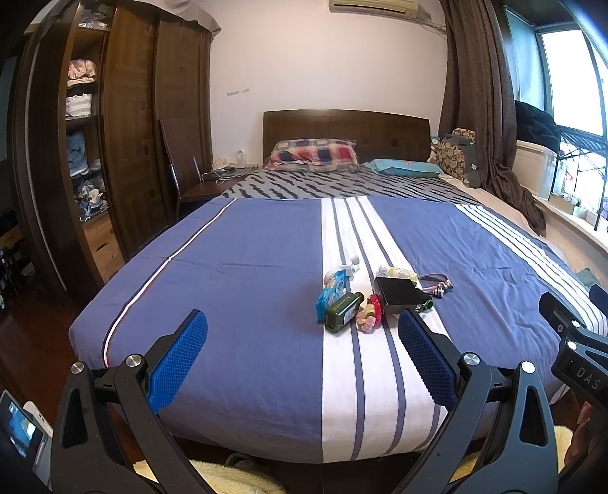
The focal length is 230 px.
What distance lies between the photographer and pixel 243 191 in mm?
1138

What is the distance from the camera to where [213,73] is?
1.66 meters

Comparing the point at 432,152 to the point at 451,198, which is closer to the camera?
the point at 451,198

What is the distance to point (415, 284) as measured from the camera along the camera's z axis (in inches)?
16.62

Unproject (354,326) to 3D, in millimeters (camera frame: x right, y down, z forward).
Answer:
(78, 130, 349)

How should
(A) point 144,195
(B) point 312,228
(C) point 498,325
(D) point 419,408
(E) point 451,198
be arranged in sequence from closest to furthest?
(D) point 419,408
(C) point 498,325
(B) point 312,228
(E) point 451,198
(A) point 144,195

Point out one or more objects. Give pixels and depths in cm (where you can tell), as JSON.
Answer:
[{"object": "plaid pillow", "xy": [313, 152], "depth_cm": 155.9}, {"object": "dark headboard", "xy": [345, 127], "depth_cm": 176.0}, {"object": "striped ribbon", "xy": [437, 284], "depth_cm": 42.5}, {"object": "dark green bottle", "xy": [343, 312], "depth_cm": 33.3}, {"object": "blue wrapper", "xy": [331, 292], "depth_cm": 36.7}, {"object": "crumpled clear scrap", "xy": [354, 264]}]

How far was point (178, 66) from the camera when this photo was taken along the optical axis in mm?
1221

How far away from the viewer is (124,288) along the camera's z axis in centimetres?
41.0

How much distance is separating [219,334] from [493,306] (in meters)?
0.50

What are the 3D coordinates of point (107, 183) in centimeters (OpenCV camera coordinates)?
(-110.5, -34.1, 92.8)

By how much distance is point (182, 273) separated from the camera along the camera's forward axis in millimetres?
482

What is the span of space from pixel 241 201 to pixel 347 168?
0.87m

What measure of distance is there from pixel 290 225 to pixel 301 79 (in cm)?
165.8

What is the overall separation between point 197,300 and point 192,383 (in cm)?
18.5

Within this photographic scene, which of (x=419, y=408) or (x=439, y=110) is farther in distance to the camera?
(x=439, y=110)

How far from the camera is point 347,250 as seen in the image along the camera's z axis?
578 mm

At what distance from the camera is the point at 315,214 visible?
812 millimetres
